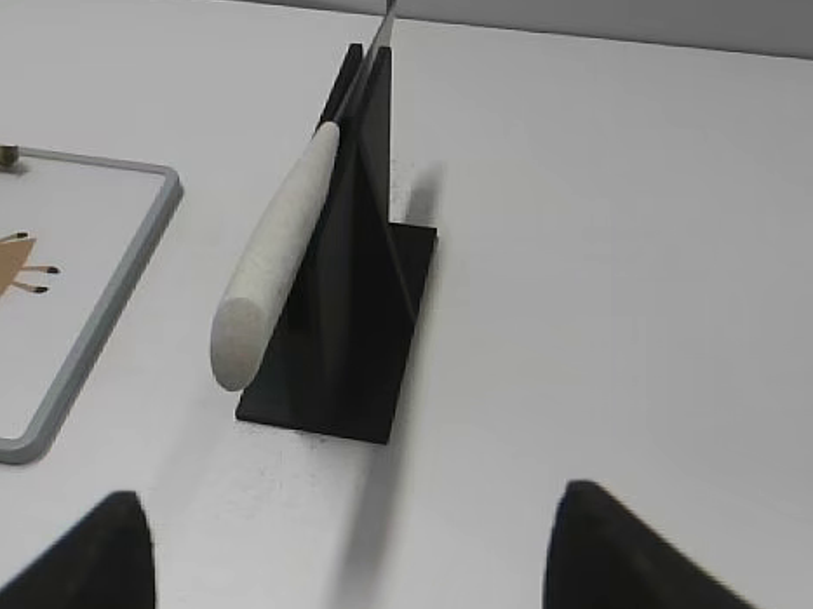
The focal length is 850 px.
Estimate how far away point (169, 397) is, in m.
0.44
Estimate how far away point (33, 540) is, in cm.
39.2
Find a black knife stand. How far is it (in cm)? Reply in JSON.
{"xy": [336, 355], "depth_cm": 41.5}
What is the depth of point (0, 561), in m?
0.39
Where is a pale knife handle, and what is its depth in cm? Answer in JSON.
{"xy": [244, 322], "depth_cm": 27.6}
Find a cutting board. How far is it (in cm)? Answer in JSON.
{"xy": [0, 282], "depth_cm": 48.3}
